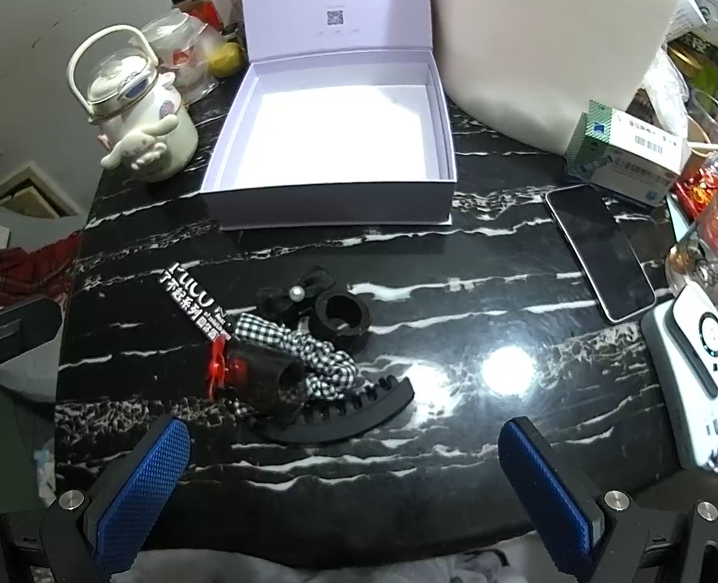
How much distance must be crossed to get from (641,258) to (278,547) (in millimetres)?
426

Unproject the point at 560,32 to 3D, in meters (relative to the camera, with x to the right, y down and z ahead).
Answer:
(0.183, -0.236, 0.245)

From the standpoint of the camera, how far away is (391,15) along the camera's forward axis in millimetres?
353

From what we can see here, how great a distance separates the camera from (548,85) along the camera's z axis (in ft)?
0.99

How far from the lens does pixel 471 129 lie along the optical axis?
39.0cm

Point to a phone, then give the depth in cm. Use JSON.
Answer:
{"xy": [600, 252], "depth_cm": 30.7}

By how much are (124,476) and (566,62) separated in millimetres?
416

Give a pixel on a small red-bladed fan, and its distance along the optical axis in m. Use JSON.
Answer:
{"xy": [255, 371], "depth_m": 0.236}

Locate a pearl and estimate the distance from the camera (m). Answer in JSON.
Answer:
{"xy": [294, 291], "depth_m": 0.281}

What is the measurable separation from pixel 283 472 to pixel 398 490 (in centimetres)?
8.8

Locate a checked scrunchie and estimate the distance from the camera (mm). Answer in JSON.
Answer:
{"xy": [319, 355], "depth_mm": 258}

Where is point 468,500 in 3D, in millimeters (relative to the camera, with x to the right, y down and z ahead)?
(82, 153, 239)

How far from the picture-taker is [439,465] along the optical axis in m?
0.25

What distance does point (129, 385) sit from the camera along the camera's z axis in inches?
11.73

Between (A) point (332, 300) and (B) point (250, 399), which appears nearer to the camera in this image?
(B) point (250, 399)

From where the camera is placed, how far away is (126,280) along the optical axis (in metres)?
0.35

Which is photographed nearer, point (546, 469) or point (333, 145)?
point (546, 469)

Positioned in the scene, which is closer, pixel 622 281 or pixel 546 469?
pixel 546 469

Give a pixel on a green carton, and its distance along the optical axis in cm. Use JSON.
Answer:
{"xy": [627, 154], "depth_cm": 28.0}

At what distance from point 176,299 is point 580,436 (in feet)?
1.19

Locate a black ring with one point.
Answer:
[340, 319]

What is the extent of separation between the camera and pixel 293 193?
308mm

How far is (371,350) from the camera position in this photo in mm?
295
